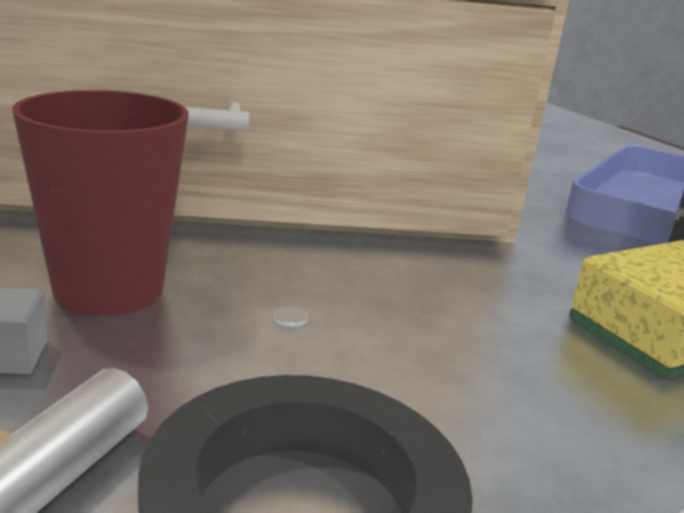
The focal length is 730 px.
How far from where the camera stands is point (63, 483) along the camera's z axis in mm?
250

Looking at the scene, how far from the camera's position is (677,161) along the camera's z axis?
27.58 inches

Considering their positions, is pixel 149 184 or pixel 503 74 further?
pixel 503 74

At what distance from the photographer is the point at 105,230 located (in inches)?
13.72

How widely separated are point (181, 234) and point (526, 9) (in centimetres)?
25.9

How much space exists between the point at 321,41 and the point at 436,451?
0.273 meters

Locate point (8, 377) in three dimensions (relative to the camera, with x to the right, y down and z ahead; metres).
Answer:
(-0.148, 0.053, 0.319)

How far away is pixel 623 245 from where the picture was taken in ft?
1.785

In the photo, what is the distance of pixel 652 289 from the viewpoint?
15.05 inches

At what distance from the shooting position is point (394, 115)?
469 mm

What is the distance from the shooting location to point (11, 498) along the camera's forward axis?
0.229 meters

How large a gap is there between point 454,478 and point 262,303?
17.9cm

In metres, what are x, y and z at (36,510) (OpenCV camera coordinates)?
(-0.102, 0.085, 0.240)

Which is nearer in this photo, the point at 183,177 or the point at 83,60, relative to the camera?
the point at 83,60

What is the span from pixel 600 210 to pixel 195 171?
310mm

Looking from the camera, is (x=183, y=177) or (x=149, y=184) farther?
(x=183, y=177)

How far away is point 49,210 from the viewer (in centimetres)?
34.7
